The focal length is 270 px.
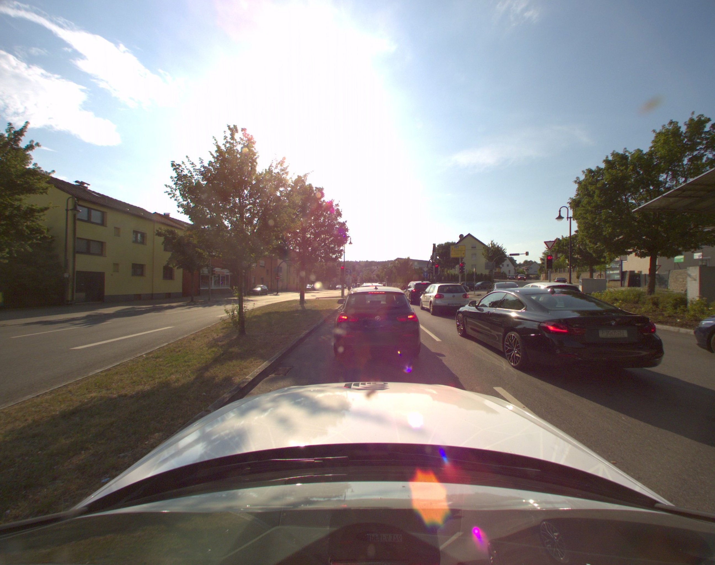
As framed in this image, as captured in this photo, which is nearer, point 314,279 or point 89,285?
point 89,285

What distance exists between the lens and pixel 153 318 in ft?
41.0

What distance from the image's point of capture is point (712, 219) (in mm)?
11935

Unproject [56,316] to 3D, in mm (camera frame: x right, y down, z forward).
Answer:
(-15132, 1741, 13252)

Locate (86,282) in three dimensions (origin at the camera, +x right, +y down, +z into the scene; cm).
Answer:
(-1936, 7, 1874)

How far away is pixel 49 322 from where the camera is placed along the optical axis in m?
11.4

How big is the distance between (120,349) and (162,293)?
23211 millimetres

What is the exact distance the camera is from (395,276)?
248ft

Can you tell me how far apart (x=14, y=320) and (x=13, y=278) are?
6.16 metres

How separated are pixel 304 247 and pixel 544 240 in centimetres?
1957

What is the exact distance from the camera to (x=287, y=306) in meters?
16.8

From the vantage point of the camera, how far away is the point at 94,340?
7459mm

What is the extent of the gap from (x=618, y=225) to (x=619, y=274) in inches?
1359

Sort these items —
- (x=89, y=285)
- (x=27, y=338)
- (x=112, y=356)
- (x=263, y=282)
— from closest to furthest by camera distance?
(x=112, y=356), (x=27, y=338), (x=89, y=285), (x=263, y=282)

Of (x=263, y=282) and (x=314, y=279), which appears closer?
(x=263, y=282)

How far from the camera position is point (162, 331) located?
8707 mm

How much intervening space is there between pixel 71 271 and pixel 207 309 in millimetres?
9681

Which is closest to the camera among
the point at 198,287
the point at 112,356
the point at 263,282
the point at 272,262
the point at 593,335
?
the point at 593,335

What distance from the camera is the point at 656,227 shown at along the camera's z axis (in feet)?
42.1

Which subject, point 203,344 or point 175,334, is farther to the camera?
point 175,334

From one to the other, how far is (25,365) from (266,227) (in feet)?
17.3

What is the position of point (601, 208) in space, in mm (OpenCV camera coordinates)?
(11427, -3425, 12790)

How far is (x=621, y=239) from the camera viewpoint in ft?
45.5
